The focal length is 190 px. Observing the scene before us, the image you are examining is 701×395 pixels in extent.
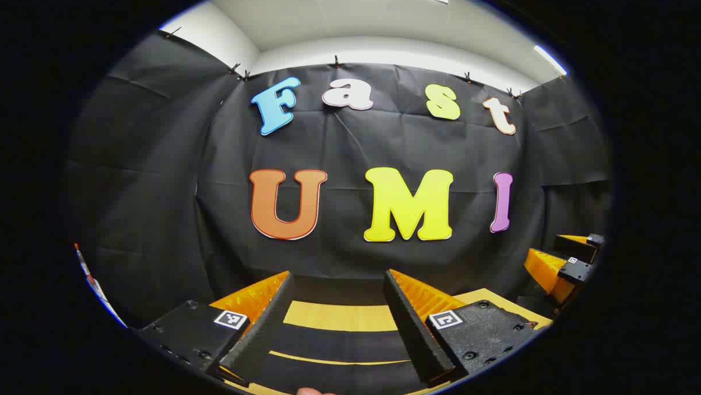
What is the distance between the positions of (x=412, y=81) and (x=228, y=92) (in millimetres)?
996

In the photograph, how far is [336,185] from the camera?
0.699m

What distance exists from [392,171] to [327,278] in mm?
549

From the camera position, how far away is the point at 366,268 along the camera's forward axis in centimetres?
69.0

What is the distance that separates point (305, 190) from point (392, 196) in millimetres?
333

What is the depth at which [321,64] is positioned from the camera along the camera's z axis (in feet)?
2.363

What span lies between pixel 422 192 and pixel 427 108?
440mm

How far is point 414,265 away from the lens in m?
0.647

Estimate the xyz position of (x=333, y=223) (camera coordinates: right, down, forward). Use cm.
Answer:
(-6.3, 11.1, 69.1)

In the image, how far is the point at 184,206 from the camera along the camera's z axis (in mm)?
618

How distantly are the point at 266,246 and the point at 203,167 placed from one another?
0.555m

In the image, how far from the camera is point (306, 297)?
0.680m

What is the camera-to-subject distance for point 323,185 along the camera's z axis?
69.8cm

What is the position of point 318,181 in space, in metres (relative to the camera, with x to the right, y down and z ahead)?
(-0.122, -0.070, 0.702)

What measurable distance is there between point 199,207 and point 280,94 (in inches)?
29.69

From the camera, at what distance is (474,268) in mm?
614

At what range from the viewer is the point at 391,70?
28.02 inches

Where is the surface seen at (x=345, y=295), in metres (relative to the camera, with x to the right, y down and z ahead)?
(-0.016, 0.476, 0.685)
